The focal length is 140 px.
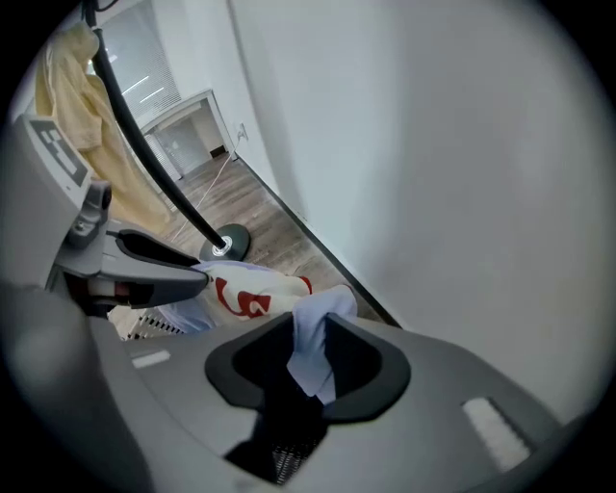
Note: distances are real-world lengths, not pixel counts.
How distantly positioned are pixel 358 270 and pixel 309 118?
36.5 cm

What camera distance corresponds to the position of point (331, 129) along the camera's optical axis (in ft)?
0.652

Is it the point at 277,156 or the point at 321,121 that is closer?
the point at 321,121

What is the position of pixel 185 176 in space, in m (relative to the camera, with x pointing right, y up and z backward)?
(-1.479, 0.761, -1.309)

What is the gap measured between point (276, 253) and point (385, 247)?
45.0 centimetres

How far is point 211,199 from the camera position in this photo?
35.86 inches

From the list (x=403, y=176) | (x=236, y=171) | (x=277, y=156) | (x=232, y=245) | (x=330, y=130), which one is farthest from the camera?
(x=236, y=171)

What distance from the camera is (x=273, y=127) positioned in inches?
13.54

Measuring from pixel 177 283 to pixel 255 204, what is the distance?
30.41 inches

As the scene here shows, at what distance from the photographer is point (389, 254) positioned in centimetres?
24.7

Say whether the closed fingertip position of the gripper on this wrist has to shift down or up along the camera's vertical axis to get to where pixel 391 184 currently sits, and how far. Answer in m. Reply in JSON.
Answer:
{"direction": "up", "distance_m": 0.129}

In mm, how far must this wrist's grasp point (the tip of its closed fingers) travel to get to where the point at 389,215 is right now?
182

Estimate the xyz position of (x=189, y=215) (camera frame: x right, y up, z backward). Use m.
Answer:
(-0.438, 0.095, -0.429)

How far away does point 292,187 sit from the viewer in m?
0.477

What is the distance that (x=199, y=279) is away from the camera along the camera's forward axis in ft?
0.359

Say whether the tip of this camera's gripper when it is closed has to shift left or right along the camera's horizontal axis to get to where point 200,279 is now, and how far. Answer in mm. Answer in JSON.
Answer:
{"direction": "left", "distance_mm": 93}

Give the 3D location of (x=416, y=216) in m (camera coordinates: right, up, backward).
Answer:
(0.135, 0.033, -0.163)

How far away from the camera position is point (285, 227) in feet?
2.183

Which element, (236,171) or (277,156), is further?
(236,171)

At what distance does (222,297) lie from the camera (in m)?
0.122

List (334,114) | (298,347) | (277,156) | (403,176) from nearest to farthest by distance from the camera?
(298,347) → (403,176) → (334,114) → (277,156)

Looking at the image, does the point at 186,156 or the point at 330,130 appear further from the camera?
the point at 186,156

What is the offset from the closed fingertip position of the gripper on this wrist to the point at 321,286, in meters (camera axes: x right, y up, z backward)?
(0.043, -0.104, -0.390)

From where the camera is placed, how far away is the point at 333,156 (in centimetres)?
23.3

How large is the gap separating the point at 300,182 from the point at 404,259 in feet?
1.083

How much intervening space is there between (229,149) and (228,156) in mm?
187

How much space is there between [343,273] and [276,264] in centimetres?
26.2
